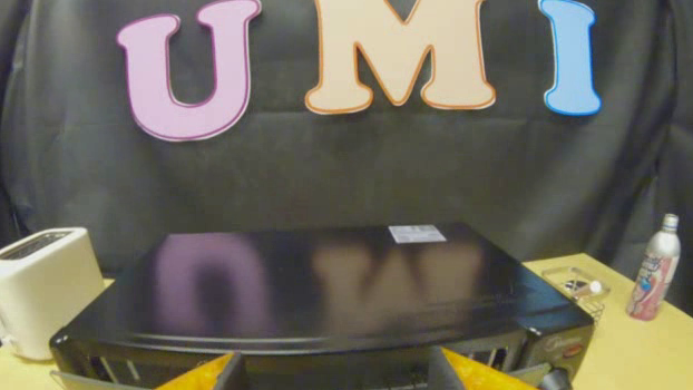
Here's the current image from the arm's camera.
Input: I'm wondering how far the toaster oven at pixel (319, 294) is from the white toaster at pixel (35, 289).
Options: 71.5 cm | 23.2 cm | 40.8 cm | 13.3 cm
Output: 40.8 cm
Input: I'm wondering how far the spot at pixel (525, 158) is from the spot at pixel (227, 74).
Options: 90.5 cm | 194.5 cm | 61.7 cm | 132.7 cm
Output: 61.7 cm
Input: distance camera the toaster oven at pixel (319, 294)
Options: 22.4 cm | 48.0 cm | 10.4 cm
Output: 22.4 cm
